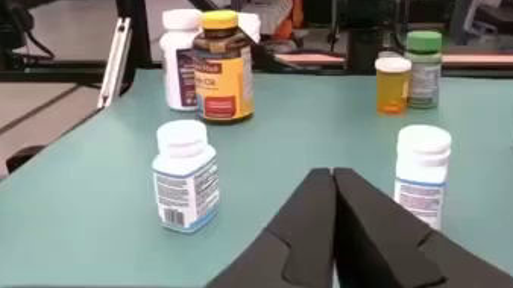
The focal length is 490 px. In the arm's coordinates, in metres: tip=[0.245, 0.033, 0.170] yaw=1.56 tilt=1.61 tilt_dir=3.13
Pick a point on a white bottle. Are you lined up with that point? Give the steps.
White bottle: pixel (185, 162)
Where the gripper would land, going straight down: below the image
Error right in the image ~ -0.090 m
Error up in the image ~ 0.251 m
Image right, in the arm's axes = (cos(yaw), sin(yaw)) = (cos(1.56), sin(1.56)) = (0.011, 1.000)
Image up, in the arm's axes = (-sin(yaw), cos(yaw)) = (-1.000, 0.011)
Move = error right * image right + error up * image up = -0.090 * (0.011, 1.000) + 0.251 * (-1.000, 0.011) = (-0.252, -0.087) m
Target = tip + move = (0.245, 0.033) + (-0.252, -0.087) = (-0.007, -0.054) m
Length of the move = sqrt((-0.252)**2 + (-0.087)**2) = 0.267 m
Lined up (within 0.02 m)? 0.267 >= 0.02, so no
